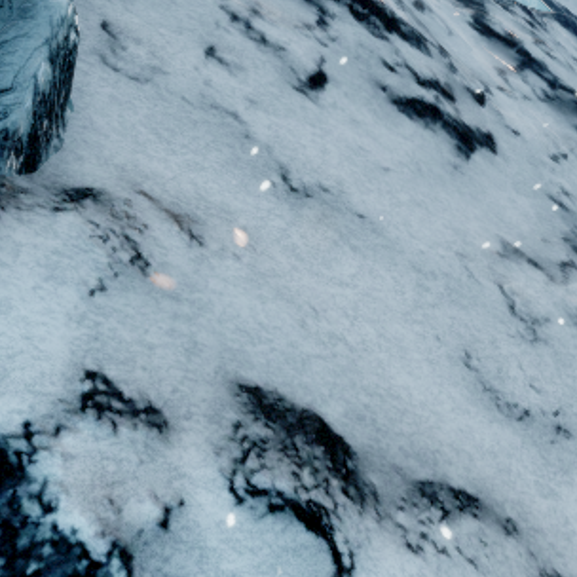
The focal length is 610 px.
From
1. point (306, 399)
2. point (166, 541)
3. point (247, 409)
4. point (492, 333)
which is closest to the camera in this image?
point (166, 541)

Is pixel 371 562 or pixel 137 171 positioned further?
pixel 137 171

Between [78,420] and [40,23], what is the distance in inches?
108

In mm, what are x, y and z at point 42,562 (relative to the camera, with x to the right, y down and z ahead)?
(-1044, 1166, 2385)

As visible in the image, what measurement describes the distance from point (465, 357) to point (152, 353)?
3464 millimetres

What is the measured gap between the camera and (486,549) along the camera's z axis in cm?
419

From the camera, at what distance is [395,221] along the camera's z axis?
693 centimetres

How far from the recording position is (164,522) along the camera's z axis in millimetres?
2788

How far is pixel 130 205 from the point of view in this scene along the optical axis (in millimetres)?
4429

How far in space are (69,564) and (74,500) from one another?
0.28m

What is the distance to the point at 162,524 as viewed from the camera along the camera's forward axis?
2777 mm

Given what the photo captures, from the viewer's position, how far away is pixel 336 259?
19.1 feet

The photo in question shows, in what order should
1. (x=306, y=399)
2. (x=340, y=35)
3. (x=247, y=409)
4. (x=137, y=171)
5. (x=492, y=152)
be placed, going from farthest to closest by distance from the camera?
(x=492, y=152) → (x=340, y=35) → (x=137, y=171) → (x=306, y=399) → (x=247, y=409)

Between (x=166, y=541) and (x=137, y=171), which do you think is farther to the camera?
(x=137, y=171)

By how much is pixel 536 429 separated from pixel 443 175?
4084 millimetres

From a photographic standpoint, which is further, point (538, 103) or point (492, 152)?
point (538, 103)

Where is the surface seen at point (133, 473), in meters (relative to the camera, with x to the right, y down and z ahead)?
(-0.77, 0.92, 2.86)

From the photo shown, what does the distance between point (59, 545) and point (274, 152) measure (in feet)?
15.3

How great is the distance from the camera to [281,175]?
614cm

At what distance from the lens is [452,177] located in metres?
8.95

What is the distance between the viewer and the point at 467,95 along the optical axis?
37.5 feet

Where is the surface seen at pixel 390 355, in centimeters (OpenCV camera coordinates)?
(84, 60, 529)

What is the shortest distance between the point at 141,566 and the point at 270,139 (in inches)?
187
